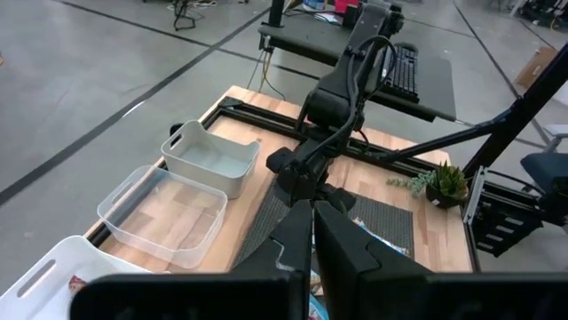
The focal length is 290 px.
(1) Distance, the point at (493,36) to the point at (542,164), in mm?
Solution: roughly 4176 millimetres
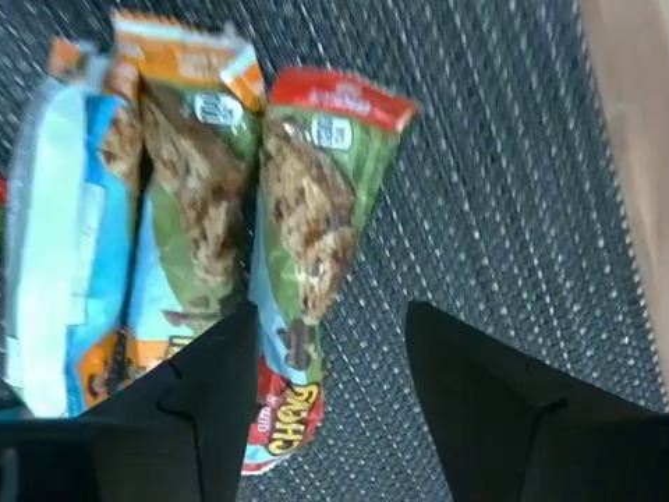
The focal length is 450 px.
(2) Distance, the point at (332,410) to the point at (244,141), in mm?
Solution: roughly 107 millimetres
